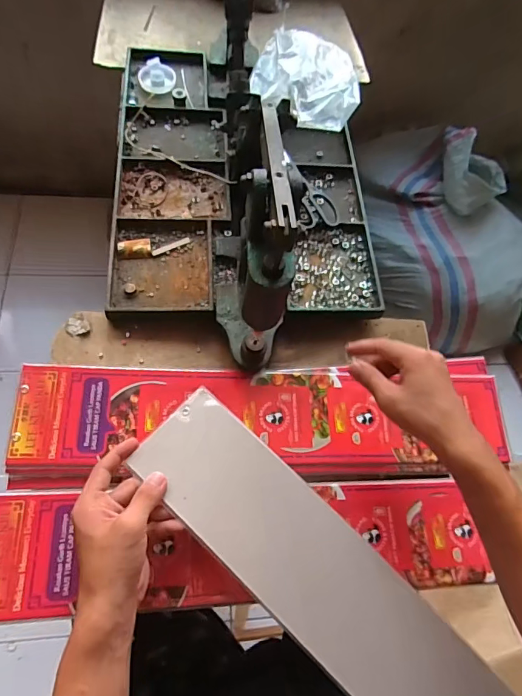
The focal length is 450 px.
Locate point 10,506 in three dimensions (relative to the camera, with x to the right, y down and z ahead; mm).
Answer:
(-246, 155, 443)

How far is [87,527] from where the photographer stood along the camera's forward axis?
0.393 metres

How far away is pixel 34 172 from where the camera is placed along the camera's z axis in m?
1.502

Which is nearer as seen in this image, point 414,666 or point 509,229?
point 414,666

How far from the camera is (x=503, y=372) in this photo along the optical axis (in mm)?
1493

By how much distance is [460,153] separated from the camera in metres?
1.186

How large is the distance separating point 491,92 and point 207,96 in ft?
3.760

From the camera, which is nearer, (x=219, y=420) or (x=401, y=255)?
(x=219, y=420)

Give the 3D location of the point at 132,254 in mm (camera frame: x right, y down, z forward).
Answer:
(-171, -124, 598)

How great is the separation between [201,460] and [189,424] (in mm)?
40

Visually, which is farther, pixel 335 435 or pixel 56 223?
pixel 56 223

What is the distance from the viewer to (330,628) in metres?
0.410

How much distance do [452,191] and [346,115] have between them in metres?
0.599

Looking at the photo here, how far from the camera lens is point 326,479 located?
52.0 centimetres

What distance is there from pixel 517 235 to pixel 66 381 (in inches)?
52.42

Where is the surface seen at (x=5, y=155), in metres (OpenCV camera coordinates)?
(-0.825, -0.623, 1.458)

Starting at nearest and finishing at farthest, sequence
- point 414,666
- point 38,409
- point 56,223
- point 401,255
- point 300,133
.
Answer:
point 414,666 → point 38,409 → point 300,133 → point 401,255 → point 56,223

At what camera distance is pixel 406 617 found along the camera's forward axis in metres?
0.419

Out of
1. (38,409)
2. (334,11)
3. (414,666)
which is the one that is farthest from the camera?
(334,11)

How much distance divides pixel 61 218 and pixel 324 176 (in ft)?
3.895

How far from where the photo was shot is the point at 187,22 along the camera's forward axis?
0.924m

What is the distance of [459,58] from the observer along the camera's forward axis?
1.381m

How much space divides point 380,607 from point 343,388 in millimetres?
236
